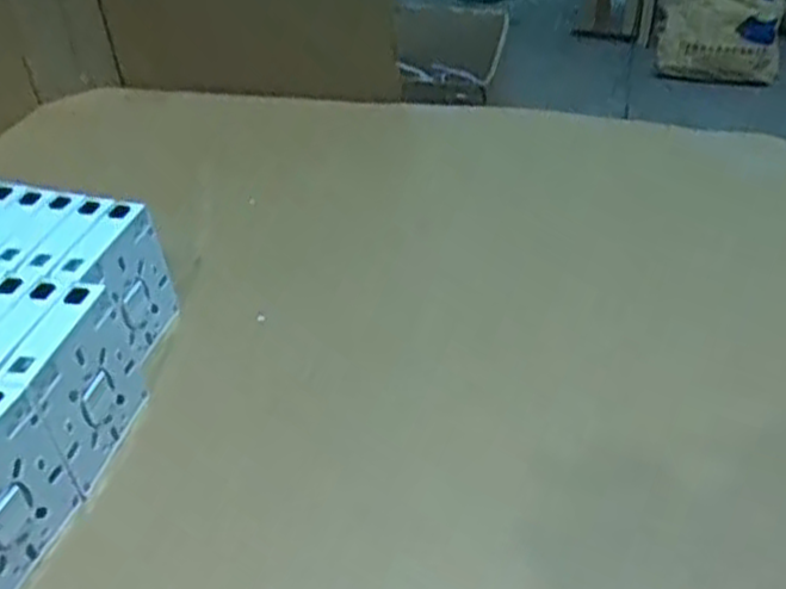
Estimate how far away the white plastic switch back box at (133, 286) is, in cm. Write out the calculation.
Opposite edges: (72, 213), (176, 320)
Real size ≈ 9.4 cm
Size in pixels = √((176 - 72)² + (320 - 213)²) = 149 px
Focal length ≈ 850 px
Depth = focal length × real size / size in pixels = 850 × 9.4 / 149 = 53.6 cm
